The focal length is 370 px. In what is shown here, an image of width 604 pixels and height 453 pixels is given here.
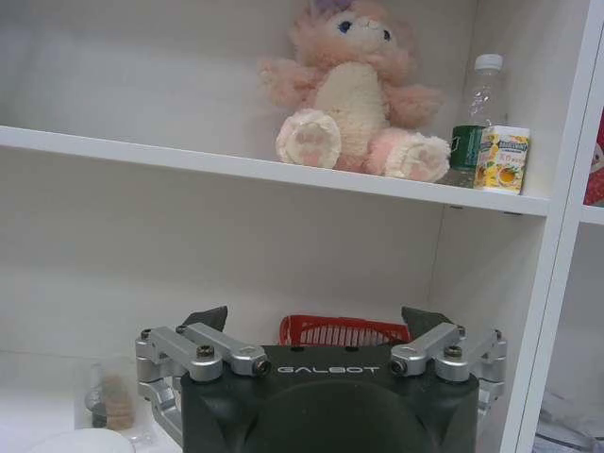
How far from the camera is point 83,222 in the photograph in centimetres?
59.0

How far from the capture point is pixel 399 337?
2.070 feet

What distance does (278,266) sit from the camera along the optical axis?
620mm

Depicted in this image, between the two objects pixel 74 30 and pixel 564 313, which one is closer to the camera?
pixel 74 30

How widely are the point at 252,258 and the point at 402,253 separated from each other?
25.5 centimetres

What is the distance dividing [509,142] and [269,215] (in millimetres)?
354

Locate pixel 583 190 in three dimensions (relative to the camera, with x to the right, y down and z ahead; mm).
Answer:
(304, -42, 389)

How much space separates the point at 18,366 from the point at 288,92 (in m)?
0.582

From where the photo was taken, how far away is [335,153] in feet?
1.316

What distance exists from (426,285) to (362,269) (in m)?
0.117

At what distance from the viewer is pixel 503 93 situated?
1.575 ft

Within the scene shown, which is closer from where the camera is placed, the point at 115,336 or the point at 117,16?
the point at 117,16

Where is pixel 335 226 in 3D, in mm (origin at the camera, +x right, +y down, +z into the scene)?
(63, -4, 619)

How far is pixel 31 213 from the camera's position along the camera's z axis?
0.583 m

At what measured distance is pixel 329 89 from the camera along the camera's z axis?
48.3 centimetres

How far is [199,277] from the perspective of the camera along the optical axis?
613 mm

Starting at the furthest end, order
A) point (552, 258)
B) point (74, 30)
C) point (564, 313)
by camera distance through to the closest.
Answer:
point (564, 313), point (74, 30), point (552, 258)

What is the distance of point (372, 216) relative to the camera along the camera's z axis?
0.622m

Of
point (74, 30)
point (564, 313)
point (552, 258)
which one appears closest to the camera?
point (552, 258)

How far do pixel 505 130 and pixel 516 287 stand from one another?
0.597ft

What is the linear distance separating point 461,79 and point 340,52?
24.1 centimetres

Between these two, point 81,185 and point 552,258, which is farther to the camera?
point 81,185

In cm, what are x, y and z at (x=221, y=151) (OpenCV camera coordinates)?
(-12.3, -12.5, 59.3)
